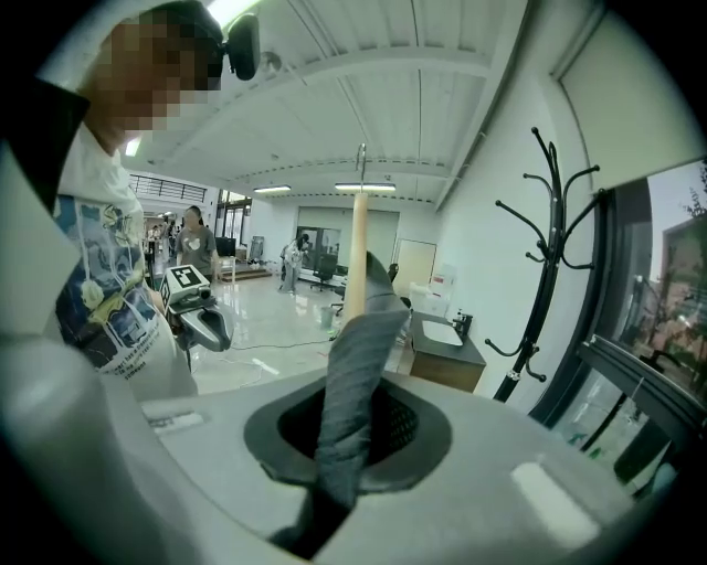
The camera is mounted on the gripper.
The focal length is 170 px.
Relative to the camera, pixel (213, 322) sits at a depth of 10.2 in.
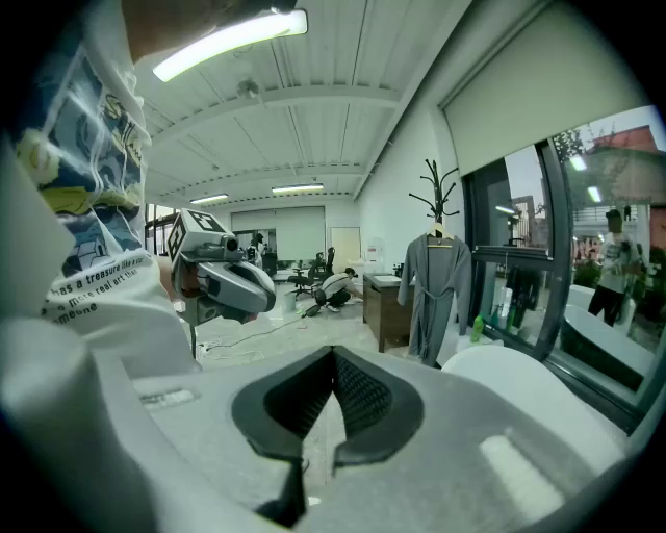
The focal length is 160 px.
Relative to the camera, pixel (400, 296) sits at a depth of 46.0 in.
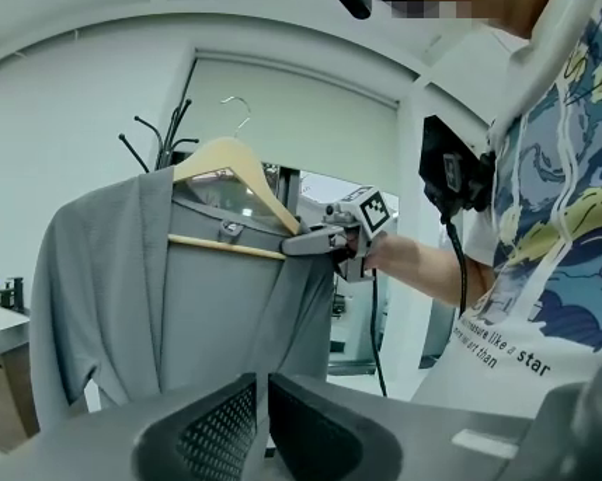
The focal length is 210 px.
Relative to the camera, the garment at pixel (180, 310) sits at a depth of 9.8 in.
